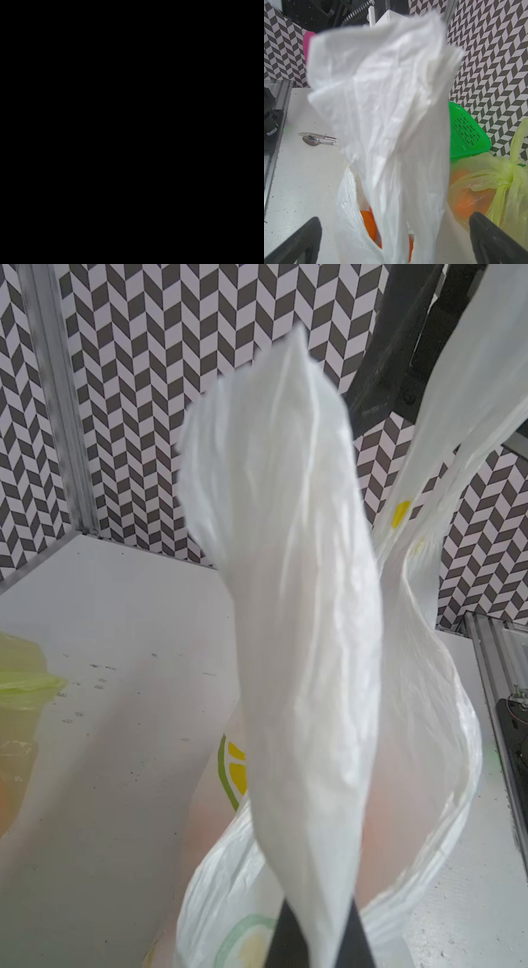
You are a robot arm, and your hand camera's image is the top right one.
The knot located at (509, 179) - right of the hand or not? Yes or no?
yes
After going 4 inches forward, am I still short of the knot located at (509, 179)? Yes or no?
yes
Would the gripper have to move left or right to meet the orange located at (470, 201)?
right
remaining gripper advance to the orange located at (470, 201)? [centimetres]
21.6
